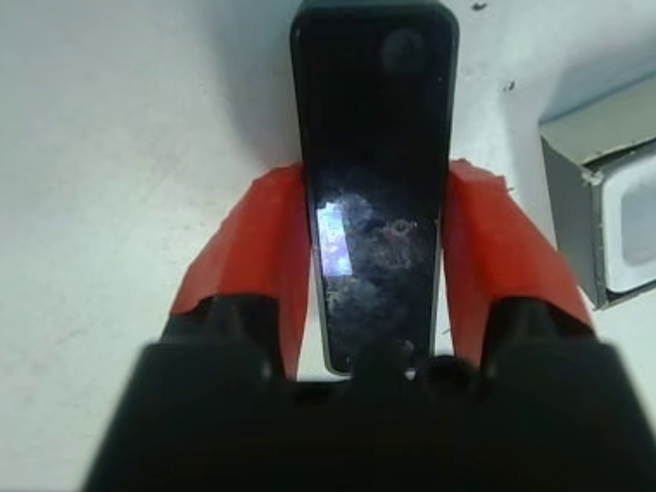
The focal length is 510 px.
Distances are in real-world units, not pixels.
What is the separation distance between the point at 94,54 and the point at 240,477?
0.246 ft

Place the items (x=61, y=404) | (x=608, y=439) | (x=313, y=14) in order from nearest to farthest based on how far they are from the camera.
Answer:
(x=608, y=439), (x=313, y=14), (x=61, y=404)

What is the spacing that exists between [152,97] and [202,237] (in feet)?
0.110

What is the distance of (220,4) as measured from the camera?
0.290ft

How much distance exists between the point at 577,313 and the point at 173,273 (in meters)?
0.088

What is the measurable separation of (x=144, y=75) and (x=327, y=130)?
0.034 metres

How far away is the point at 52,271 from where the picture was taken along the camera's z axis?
117 mm

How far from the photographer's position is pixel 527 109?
11.2 cm

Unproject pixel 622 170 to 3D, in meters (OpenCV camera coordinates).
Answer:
(0.061, -0.016, 0.101)

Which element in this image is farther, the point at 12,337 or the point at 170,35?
the point at 12,337

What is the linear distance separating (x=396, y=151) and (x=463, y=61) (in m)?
0.026

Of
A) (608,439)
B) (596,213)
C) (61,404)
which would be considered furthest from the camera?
(61,404)

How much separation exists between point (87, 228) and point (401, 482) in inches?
3.50

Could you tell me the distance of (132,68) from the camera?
0.305 ft

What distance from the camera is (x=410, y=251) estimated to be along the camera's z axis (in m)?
0.110

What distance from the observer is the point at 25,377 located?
0.443ft

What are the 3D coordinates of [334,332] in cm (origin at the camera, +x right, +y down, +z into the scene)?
(0.2, 2.0, 12.3)

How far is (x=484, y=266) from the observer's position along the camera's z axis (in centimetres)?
8.0

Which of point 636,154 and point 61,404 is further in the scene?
point 61,404

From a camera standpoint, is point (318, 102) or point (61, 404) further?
point (61, 404)

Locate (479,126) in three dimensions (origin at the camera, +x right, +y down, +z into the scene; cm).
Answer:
(3.4, -2.7, 11.2)

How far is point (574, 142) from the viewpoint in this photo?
0.352 feet

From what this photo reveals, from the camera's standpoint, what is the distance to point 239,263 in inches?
3.18
